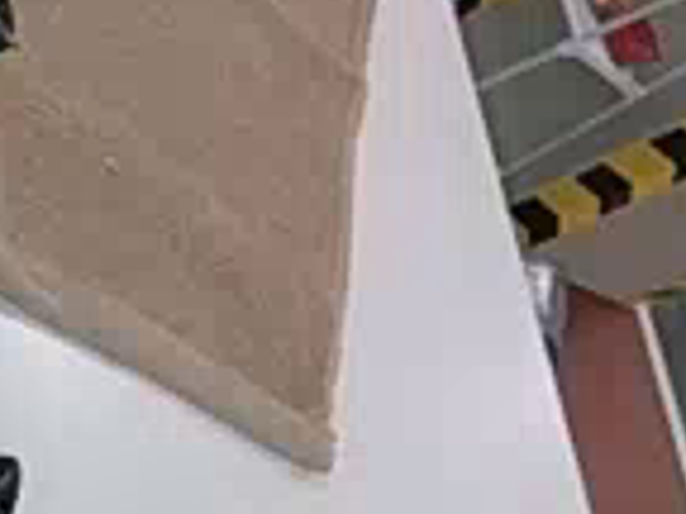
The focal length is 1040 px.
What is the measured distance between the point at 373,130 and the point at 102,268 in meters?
0.207

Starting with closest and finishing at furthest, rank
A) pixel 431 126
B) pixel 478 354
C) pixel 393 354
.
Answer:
pixel 393 354, pixel 478 354, pixel 431 126

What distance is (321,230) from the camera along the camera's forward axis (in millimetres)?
416

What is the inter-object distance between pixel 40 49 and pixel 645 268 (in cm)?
255.9

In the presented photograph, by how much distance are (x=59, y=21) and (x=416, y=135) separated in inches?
8.98

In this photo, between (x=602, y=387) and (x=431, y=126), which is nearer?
(x=431, y=126)

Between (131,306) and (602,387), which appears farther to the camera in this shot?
(602,387)

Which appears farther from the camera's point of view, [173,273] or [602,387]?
[602,387]

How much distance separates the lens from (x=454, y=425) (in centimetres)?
44.7

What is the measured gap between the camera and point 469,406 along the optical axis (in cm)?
46.3

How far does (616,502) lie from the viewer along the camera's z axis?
244.5cm

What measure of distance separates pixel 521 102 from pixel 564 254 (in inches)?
15.54

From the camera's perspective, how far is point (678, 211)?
2428 mm

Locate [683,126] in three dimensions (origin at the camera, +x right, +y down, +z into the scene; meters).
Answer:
(0.733, -0.281, 2.179)

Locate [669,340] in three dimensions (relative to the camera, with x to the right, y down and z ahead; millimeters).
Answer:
(1030, 263, 3203)

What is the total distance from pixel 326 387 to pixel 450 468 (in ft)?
0.285

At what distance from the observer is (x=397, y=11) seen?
56.9 cm

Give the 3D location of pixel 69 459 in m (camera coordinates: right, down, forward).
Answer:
(-0.074, 0.055, 0.287)

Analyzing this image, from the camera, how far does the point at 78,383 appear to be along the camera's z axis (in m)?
0.301

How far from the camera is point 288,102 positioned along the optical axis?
43.5cm

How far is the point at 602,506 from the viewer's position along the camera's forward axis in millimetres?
2373

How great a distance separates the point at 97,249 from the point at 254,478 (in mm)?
90

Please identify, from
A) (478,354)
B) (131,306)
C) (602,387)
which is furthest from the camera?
(602,387)
